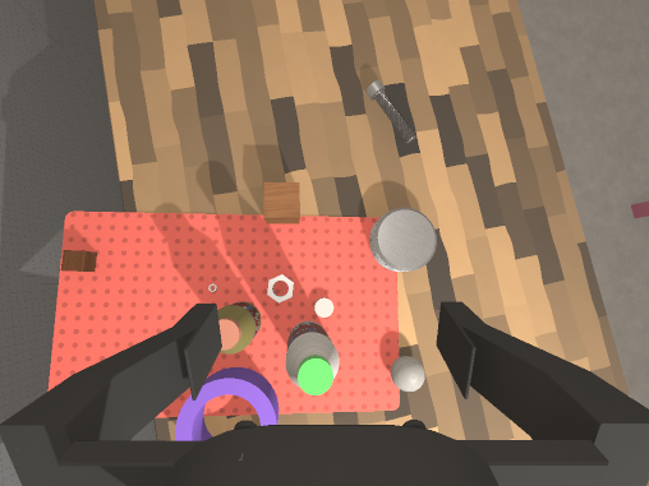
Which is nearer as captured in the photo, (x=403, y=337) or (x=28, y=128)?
(x=403, y=337)

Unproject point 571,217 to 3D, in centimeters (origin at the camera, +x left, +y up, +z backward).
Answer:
(-37.1, 3.8, -48.5)

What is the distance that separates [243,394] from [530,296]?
0.413 m

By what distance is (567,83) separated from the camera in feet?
4.696

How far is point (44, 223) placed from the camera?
2.379 ft

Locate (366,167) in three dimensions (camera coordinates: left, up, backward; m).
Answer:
(-0.059, 0.109, -0.465)

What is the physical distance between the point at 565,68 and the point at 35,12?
193.0cm

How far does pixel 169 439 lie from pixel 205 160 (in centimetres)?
36.4

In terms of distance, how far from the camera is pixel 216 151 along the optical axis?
17.64 inches

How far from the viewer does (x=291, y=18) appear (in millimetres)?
482

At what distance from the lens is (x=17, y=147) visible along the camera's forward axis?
0.690m

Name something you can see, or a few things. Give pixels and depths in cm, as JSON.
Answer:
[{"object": "cube", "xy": [281, 203], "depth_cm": 40.1}, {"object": "ball", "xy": [408, 374], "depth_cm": 39.4}, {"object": "nut", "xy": [271, 288], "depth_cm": 41.5}, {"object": "bottle", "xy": [314, 365], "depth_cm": 27.1}, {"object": "can", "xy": [403, 240], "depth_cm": 41.9}, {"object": "cap", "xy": [323, 308], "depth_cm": 42.2}]

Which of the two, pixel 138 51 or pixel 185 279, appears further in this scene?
pixel 138 51

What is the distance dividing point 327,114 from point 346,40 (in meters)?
0.123

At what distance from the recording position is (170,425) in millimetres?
402

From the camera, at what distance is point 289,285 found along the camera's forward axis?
1.369ft

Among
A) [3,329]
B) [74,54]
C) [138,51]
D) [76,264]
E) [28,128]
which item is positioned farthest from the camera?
[74,54]

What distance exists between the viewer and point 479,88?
0.497 metres
